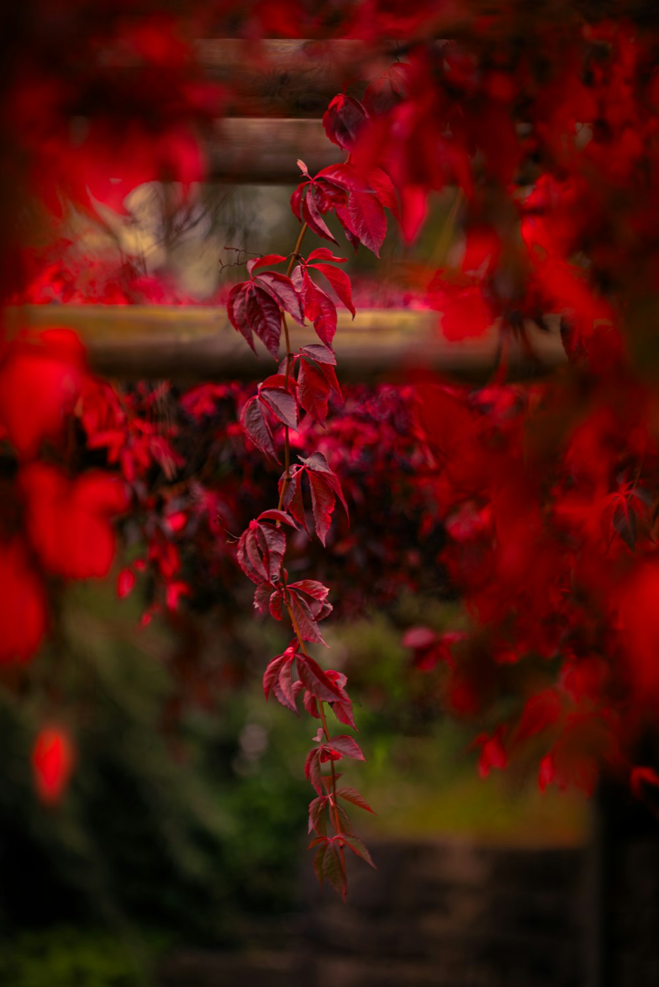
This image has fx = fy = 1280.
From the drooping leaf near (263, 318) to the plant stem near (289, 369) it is 7.1cm.
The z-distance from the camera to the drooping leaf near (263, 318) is 113.9cm.
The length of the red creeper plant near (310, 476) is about 71.5cm.
